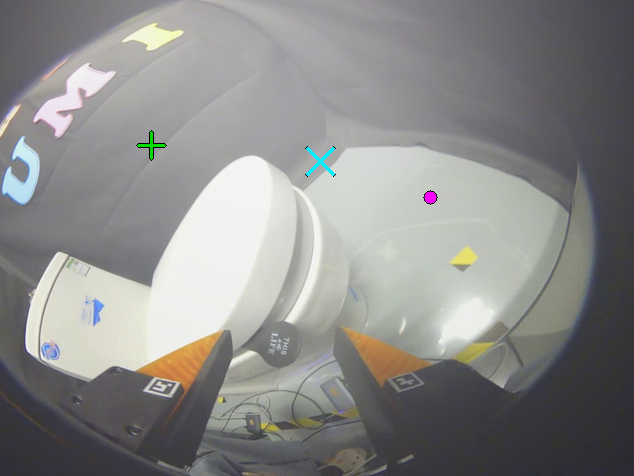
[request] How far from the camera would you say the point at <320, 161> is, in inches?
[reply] 35.4
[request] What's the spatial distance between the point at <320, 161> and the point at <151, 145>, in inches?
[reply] 26.7
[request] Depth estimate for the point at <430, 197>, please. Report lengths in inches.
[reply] 20.0
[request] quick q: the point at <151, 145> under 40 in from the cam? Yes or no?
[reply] Yes
